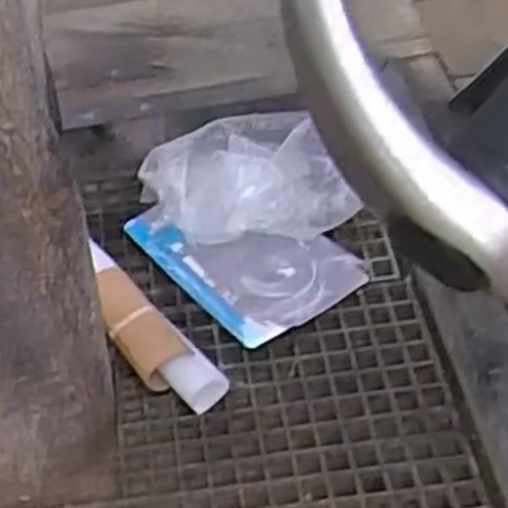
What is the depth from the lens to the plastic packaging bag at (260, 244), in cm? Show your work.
Opposite edges: (192, 131), (307, 322)
Physical span across the line of sight ≈ 37.6 cm
Apparent span = √((307 - 192)² + (322 - 131)²) = 223 px
Focal length ≈ 880 px
Distance from the camera = focal length · physical span / apparent span = 880 · 37.6 / 223 = 148.4 cm
